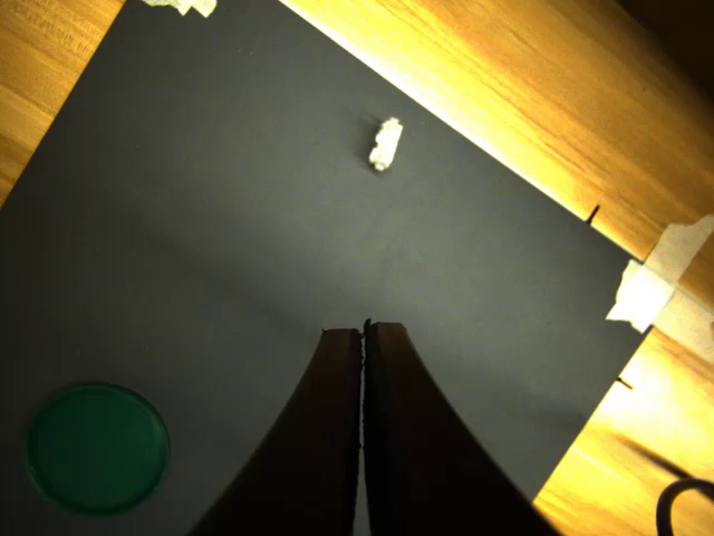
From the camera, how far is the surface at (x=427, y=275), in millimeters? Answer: 363 millimeters
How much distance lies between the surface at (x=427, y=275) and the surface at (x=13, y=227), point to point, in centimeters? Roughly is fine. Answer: 21 centimeters
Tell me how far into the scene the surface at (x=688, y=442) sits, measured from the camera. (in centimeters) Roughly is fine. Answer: 39 centimeters
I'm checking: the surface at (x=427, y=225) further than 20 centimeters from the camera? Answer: yes
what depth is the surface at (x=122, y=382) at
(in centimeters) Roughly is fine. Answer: 34 centimeters
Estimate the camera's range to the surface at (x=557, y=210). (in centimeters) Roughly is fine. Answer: 37 centimeters
